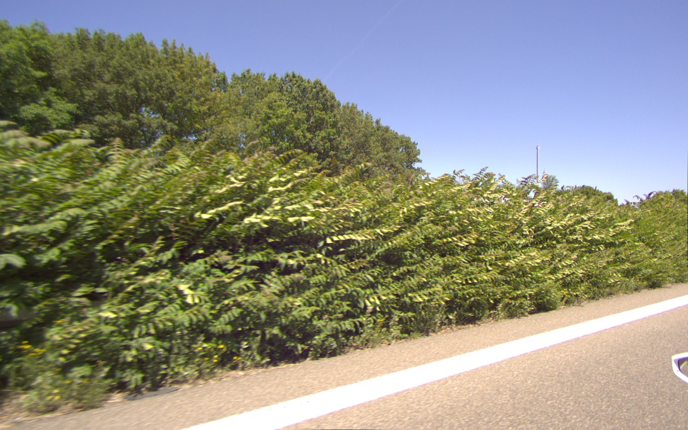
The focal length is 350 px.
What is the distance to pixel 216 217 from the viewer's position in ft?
13.0

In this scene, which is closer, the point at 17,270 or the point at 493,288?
the point at 17,270

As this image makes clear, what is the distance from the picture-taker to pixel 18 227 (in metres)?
2.79

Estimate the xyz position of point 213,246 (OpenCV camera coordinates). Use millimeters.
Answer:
(-1545, 323, 4086)

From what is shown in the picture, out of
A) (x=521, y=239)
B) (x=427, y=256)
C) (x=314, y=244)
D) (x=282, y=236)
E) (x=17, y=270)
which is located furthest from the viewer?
(x=521, y=239)

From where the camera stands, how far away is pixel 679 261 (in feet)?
31.3

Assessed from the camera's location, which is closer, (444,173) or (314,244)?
(314,244)

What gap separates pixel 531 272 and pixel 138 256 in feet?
19.4

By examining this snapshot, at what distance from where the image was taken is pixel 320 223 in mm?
4646

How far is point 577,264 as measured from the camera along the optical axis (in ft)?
22.3

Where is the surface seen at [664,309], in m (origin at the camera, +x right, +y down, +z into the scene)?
(5.57, 1.54, 6.18)

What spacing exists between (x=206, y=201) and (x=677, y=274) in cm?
1207

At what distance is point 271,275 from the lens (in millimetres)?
3948

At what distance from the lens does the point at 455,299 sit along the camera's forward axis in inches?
207

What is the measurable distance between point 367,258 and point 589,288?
5390mm

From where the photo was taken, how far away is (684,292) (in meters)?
7.59

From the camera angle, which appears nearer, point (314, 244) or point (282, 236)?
point (282, 236)

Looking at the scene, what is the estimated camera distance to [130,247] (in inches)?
136

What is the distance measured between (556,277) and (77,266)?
7173mm

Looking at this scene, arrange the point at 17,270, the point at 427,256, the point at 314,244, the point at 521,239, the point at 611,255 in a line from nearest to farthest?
the point at 17,270 < the point at 314,244 < the point at 427,256 < the point at 521,239 < the point at 611,255

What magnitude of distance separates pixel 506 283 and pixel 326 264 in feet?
10.2

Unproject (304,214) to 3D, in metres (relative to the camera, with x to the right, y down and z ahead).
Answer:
(-0.51, -0.03, 4.17)

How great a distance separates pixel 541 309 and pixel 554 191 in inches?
161
